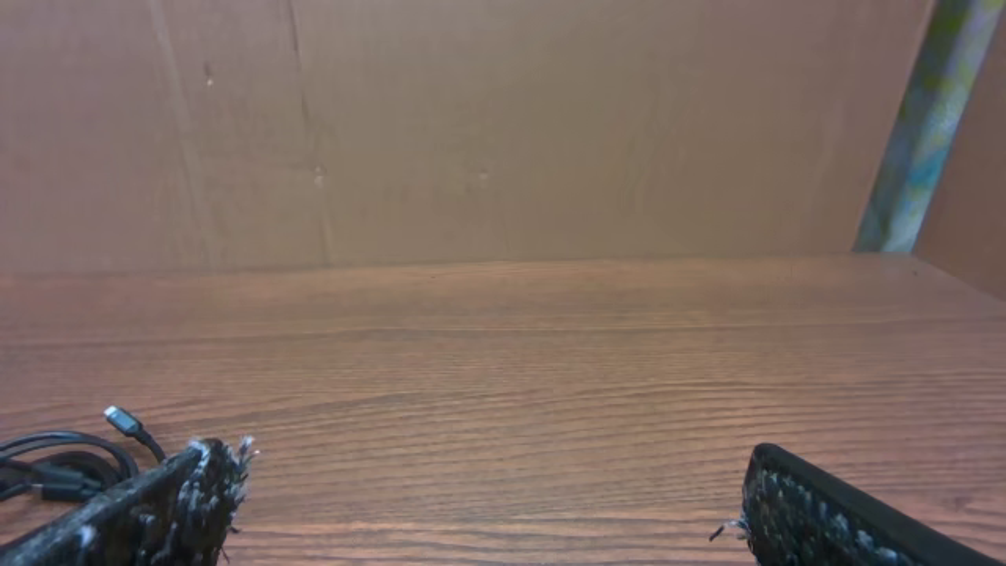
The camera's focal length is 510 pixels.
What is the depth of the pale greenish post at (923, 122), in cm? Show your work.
Real size ≈ 7.1 cm
Edge pixels: (898, 114), (955, 134)
Size in the image = √((955 − 898)² + (134 − 114)²) = 60 px
Depth = focal length × real size ÷ size in the image = 510 × 7.1 ÷ 60 = 60.4 cm
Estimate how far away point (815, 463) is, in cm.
33.5
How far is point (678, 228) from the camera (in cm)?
63.2
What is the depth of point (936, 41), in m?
0.550
